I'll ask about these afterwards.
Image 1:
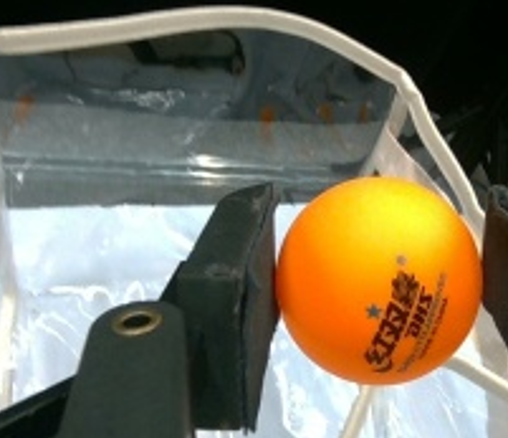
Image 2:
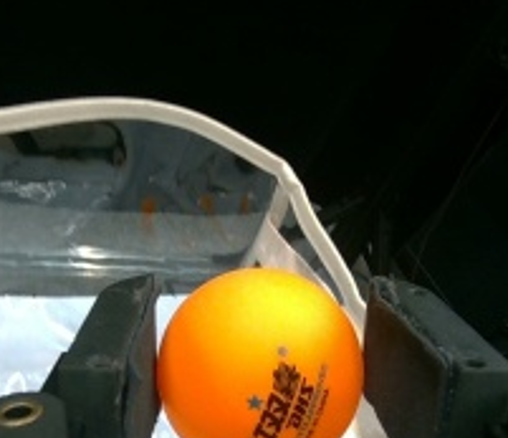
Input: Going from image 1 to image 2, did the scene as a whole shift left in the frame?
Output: yes
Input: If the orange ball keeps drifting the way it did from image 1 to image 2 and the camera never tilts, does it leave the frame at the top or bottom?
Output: bottom
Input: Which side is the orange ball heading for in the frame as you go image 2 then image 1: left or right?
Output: right
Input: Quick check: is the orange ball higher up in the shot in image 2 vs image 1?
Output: no
